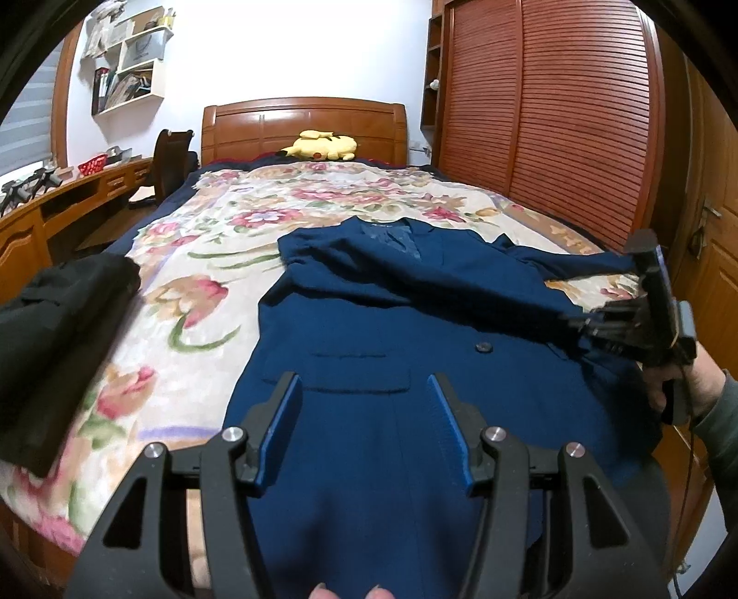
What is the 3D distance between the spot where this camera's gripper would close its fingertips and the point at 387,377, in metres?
0.122

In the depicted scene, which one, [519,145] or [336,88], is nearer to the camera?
[519,145]

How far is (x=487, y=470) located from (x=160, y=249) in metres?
0.724

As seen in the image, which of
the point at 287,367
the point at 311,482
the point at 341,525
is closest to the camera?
the point at 341,525

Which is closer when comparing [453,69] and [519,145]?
[519,145]

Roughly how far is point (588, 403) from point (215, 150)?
2125mm

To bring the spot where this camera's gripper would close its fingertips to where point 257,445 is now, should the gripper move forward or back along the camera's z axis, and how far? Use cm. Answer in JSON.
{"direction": "back", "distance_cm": 6.0}

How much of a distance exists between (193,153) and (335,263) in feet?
5.995

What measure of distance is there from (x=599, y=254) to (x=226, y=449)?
33.27 inches

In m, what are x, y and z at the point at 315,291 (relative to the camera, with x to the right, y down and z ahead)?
(-0.069, -0.020, 0.380)

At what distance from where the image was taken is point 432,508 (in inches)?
5.58

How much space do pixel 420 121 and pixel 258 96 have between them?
126.2cm

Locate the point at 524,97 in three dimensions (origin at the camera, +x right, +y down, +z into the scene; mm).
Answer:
(711, -943, 871)

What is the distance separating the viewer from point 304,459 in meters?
0.170

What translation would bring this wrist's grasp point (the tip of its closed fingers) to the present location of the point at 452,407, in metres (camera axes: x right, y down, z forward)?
(0.030, 0.000, -0.040)

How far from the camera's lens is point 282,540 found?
11.6 centimetres

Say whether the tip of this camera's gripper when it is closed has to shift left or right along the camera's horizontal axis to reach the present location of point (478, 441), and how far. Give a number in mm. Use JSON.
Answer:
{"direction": "right", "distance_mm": 33}

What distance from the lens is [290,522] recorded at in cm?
12.8

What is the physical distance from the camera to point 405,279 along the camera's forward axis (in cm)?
36.7

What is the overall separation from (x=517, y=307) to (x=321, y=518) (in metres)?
0.292

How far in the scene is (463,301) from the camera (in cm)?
33.2

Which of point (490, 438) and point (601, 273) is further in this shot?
point (601, 273)

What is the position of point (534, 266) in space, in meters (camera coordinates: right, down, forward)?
(0.324, -0.076, 0.478)

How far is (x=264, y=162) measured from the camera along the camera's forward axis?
57.83 inches

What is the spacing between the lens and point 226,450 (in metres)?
0.065

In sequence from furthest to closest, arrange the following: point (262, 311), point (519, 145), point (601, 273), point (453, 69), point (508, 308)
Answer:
point (453, 69) > point (519, 145) > point (601, 273) > point (262, 311) > point (508, 308)

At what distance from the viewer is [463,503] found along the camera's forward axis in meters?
0.142
